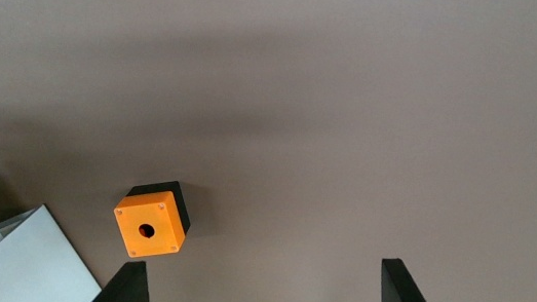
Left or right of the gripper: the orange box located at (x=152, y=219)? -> left
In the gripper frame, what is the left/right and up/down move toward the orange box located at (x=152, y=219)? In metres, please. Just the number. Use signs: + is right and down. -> (-0.169, 0.112)
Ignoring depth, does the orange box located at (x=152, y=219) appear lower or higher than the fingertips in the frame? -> higher
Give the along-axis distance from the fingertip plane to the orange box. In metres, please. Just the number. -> 0.351
